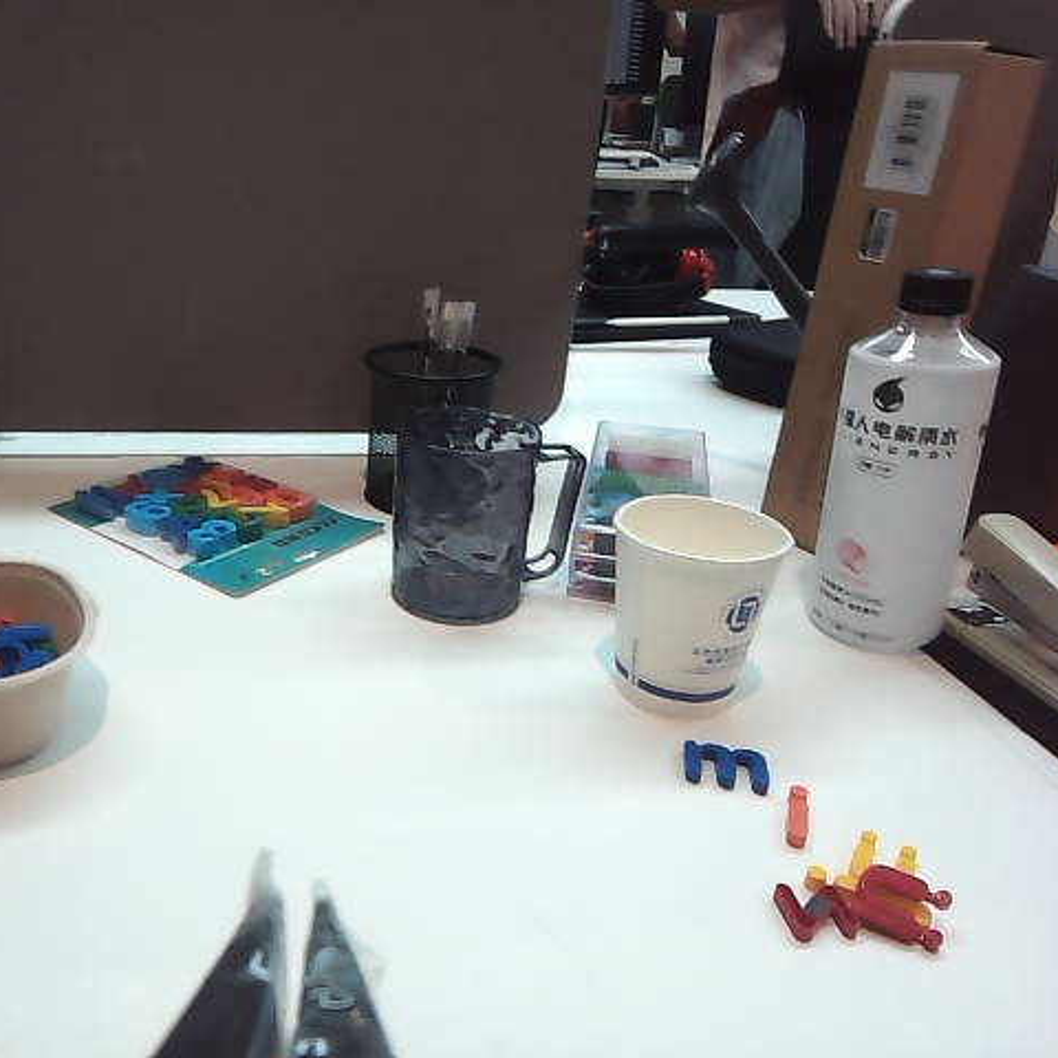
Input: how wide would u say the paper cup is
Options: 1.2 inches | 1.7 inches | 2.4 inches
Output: 2.4 inches
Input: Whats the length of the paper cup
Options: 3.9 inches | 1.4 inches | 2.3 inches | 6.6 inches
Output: 3.9 inches
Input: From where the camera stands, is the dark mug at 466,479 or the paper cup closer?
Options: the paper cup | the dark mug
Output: the paper cup
